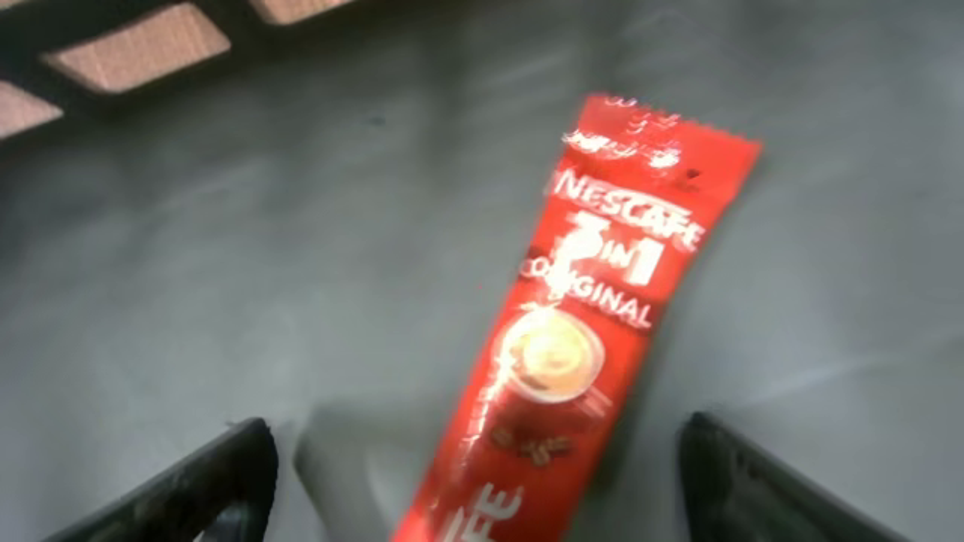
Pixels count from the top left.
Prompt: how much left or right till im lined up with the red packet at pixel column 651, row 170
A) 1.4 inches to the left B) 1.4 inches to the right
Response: B

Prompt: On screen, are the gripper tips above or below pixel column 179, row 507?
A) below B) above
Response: B

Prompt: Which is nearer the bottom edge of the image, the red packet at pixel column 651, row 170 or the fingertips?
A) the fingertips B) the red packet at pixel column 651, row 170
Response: A

